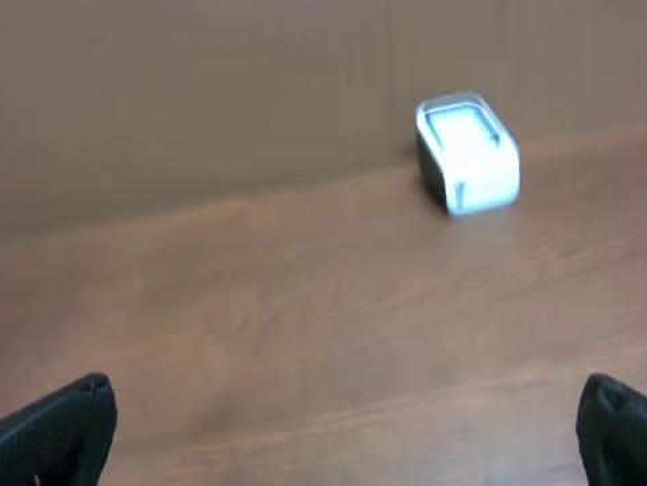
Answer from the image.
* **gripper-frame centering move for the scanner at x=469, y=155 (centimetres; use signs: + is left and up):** (-14, -5)
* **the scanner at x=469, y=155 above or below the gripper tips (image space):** above
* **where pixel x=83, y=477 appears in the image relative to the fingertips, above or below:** below
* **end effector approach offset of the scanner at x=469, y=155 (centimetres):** 41
